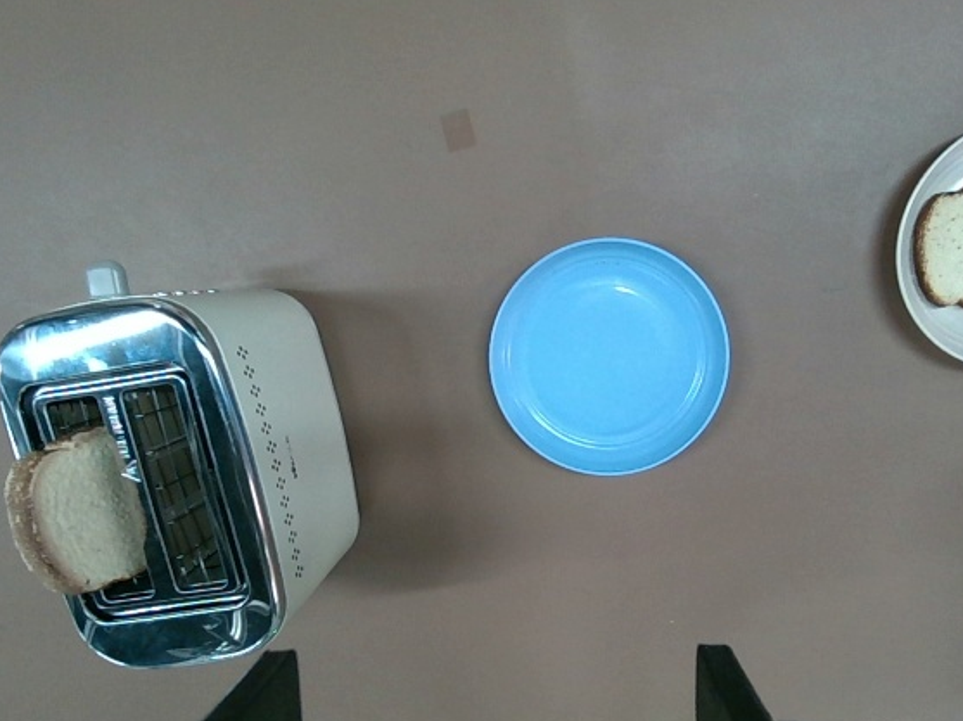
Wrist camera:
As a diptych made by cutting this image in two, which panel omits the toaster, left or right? right
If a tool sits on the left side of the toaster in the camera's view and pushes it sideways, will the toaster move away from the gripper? no
